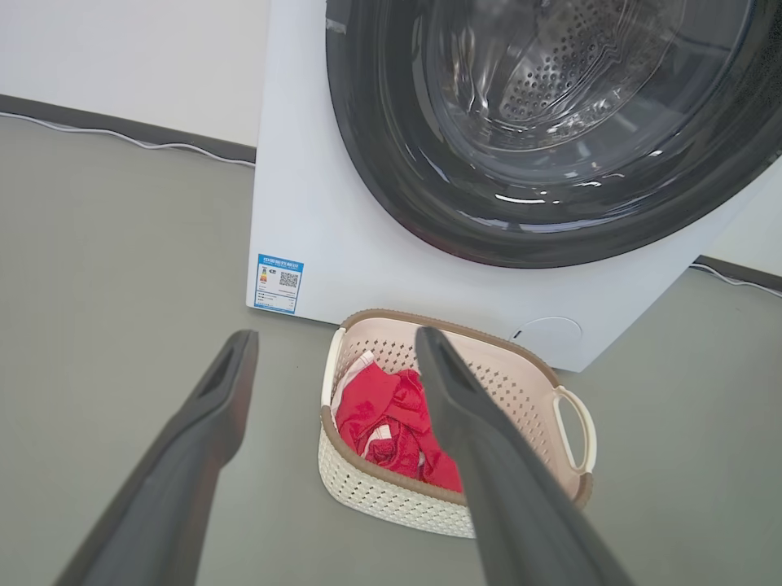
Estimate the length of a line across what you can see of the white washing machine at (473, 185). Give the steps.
Actual size ≈ 60.4 cm
Edge pixels: (255, 185), (762, 185)
Size in pixels = 762 - 255 = 507 px
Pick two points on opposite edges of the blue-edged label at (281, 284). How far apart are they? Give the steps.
Actual size ≈ 6.2 cm
Edge pixels: (257, 280), (298, 288)
Size in pixels = √((298 - 257)² + (288 - 280)²) = 42 px
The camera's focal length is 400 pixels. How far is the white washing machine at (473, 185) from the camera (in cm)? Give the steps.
Depth = focal length × actual size / size in pixels = 400 × 60.4 / 507 = 47.7 cm
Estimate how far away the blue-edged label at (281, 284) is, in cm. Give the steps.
Depth = focal length × actual size / size in pixels = 400 × 6.2 / 42 = 59.0 cm
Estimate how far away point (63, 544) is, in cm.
36.3
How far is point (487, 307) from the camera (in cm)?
58.8
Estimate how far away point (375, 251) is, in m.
0.544
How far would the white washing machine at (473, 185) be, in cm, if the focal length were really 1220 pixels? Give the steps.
Depth = focal length × actual size / size in pixels = 1220 × 60.4 / 507 = 145.3 cm
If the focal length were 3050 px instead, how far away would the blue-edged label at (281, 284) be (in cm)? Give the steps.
Depth = focal length × actual size / size in pixels = 3050 × 6.2 / 42 = 450.2 cm
